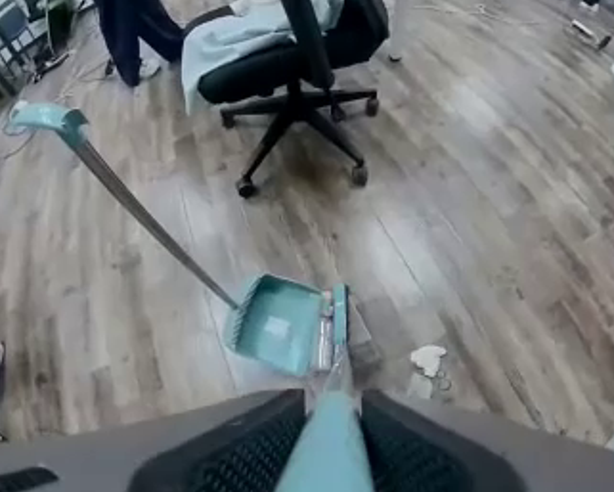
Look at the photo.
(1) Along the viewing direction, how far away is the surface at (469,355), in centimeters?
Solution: Along the camera's viewing axis, the surface at (469,355) is 69.5 centimeters out.
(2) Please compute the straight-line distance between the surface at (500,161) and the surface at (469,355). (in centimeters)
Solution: distance from the surface at (500,161) to the surface at (469,355) is roughly 75.6 centimeters
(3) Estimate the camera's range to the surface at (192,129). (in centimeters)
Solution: The estimated depth of the surface at (192,129) from the camera is 125.9 centimeters.
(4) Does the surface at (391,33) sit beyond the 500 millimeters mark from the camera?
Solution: Yes.
